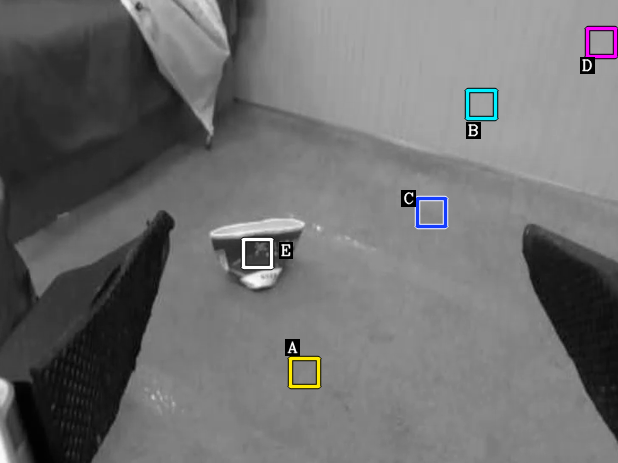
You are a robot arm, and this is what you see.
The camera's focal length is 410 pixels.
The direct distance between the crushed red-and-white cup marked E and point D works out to 845 mm.
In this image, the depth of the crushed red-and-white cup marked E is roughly 724 mm.
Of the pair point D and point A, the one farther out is point D.
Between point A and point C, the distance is 478 mm.
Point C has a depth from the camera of 941 mm.
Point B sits 1064 mm from the camera.
